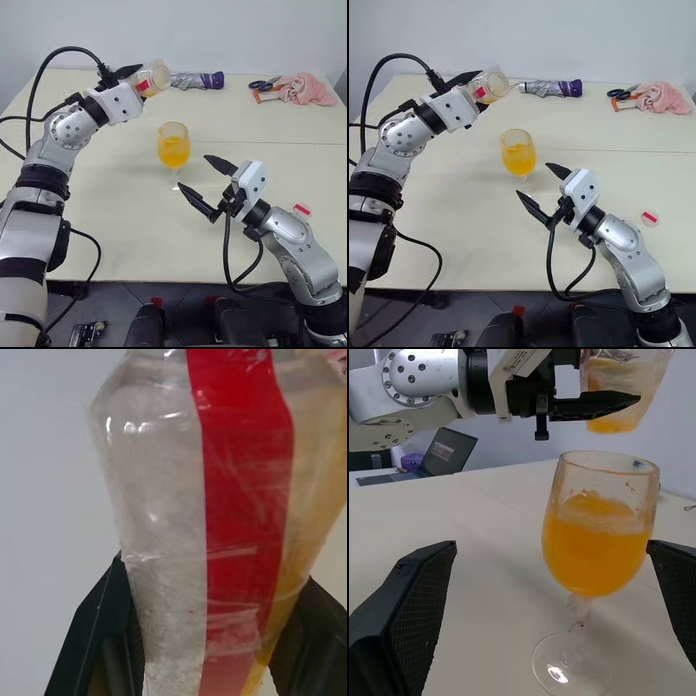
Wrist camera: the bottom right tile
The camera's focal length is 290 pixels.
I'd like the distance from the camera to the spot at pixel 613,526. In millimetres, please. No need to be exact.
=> 163 mm
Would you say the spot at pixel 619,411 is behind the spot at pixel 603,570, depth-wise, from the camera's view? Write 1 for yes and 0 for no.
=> 1
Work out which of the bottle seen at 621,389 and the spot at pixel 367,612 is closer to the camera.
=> the spot at pixel 367,612
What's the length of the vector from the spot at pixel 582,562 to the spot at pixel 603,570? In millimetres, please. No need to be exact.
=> 14 mm
